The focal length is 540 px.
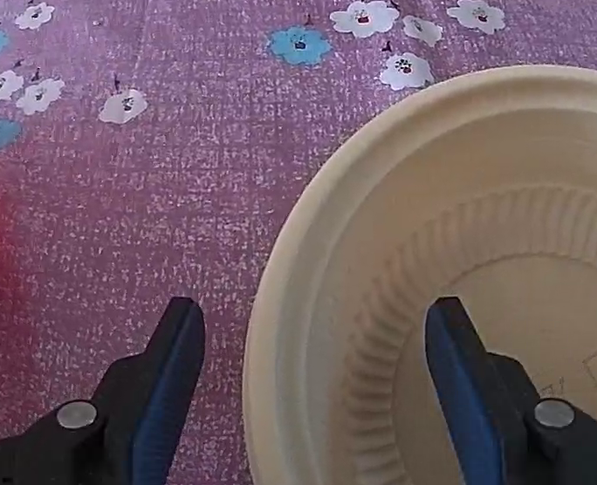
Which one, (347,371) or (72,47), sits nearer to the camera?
(347,371)

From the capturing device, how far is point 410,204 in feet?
0.413

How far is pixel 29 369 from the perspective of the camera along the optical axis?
0.138 meters

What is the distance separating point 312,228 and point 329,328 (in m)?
0.021

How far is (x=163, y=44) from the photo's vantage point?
0.202 meters

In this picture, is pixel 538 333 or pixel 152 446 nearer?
pixel 152 446

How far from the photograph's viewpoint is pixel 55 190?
0.553 ft

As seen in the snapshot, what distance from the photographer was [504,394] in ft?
0.271

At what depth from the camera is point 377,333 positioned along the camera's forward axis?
129mm

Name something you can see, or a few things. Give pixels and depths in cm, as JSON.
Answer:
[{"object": "purple flowered tablecloth", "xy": [230, 36], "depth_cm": 20.2}, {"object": "cream ribbed disposable plate", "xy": [562, 228], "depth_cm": 14.3}]

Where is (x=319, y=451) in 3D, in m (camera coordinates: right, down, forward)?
(0.003, 0.037, 0.091)

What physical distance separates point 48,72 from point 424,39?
155mm

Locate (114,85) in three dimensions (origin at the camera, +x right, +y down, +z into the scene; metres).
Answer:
(-0.071, -0.059, 0.191)

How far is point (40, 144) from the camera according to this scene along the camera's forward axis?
179 millimetres

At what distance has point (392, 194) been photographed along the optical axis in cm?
11.9

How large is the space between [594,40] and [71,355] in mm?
231

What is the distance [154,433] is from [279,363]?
2.4 centimetres

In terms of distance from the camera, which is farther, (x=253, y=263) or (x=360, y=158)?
(x=253, y=263)
